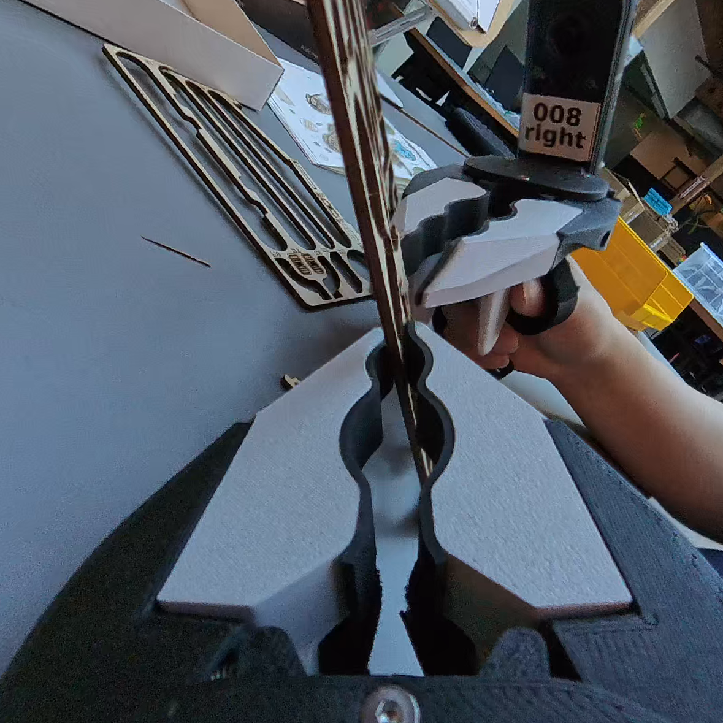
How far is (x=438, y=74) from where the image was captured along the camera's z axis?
269.9cm

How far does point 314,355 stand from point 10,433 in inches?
4.28

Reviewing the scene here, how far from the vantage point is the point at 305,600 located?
0.07 metres

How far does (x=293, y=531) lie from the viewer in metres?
0.07

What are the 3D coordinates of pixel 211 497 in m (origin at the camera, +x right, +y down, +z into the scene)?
(-0.024, 0.022, 0.082)

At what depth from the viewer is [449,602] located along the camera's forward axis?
71 mm

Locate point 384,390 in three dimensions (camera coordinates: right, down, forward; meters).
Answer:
(0.006, 0.008, 0.127)

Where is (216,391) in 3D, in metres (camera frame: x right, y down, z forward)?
(-0.045, 0.010, 0.163)

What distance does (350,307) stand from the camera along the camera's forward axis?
0.25 metres

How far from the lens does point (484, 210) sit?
0.22m

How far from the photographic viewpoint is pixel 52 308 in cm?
14.7

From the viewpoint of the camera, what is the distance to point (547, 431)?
0.09 meters

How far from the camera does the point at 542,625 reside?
60mm

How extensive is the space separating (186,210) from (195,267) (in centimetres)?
3.7

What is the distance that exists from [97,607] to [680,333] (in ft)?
7.46

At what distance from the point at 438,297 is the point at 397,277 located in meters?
0.04

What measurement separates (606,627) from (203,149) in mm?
272

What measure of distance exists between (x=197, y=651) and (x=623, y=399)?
13.15 inches
